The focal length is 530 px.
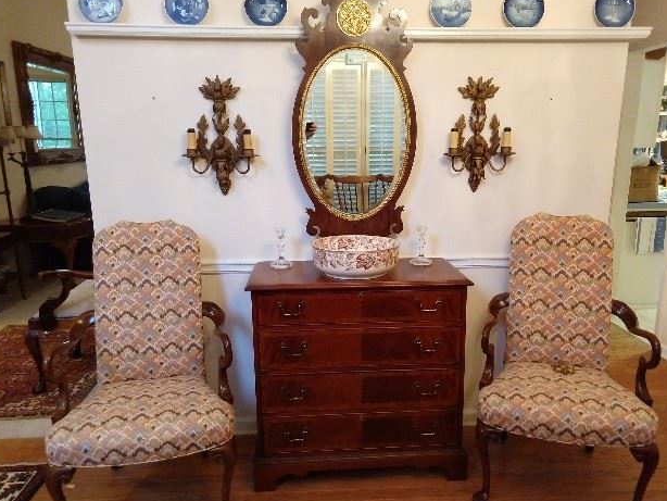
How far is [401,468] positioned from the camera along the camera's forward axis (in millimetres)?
2359

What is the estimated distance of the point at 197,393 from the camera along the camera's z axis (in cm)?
204

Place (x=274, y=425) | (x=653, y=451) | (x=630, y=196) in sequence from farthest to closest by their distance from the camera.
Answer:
(x=630, y=196) > (x=274, y=425) > (x=653, y=451)

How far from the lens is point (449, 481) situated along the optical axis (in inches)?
89.4

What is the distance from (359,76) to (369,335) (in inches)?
44.5

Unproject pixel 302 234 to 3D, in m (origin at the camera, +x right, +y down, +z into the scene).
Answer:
(-0.15, -0.08, 2.51)

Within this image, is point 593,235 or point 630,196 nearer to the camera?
point 593,235

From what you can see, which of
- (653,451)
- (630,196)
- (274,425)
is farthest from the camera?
(630,196)

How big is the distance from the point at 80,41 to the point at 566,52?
2.13 meters

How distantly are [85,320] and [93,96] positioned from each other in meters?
0.97

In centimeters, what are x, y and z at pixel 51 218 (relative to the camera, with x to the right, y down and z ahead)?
(-244, -27, 466)

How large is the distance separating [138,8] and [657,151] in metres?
4.70

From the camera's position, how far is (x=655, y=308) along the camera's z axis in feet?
14.7

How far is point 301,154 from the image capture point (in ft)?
7.78

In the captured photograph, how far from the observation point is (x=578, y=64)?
240cm

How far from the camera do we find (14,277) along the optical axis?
198 inches

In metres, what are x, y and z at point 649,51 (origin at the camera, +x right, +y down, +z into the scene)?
(2.37, -1.49, 3.93)

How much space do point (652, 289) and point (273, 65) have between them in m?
3.87

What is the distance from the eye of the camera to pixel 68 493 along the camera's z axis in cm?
224

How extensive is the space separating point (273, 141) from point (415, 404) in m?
1.33

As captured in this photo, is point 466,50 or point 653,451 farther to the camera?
point 466,50

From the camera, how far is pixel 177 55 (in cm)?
233
